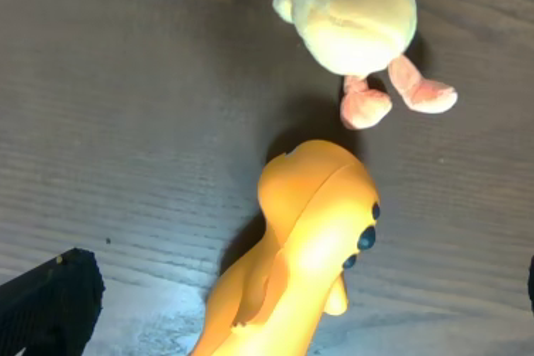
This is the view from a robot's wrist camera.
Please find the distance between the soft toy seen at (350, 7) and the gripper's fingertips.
roughly 0.166 m
